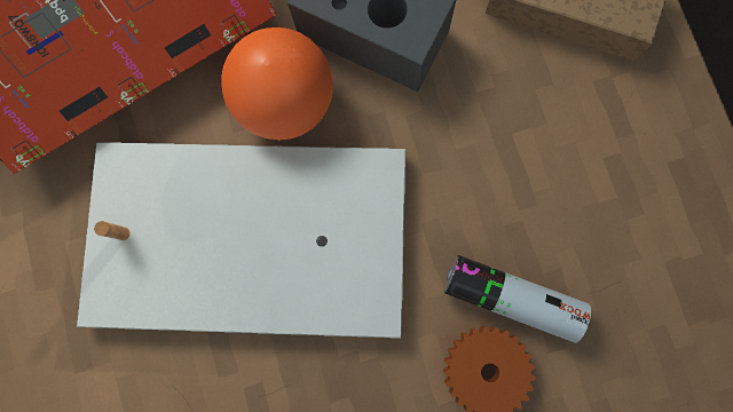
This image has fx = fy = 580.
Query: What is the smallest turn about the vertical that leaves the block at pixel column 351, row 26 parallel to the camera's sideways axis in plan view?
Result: Around 27 degrees.
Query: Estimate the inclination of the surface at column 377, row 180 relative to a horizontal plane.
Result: Around 0 degrees.
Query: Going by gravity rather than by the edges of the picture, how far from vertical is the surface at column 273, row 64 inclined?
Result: Around 83 degrees.
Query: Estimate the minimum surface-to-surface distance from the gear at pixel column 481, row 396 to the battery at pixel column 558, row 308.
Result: Around 0.6cm.
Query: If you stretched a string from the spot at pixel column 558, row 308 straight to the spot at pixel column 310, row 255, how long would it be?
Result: Around 12.6cm.
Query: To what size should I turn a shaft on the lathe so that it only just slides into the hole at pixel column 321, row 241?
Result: Around 0.6cm.
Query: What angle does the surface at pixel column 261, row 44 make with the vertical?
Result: Around 66 degrees.
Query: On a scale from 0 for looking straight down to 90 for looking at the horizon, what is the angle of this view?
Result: Around 9 degrees.
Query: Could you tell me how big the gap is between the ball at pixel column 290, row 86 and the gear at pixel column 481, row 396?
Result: Around 13.1cm.
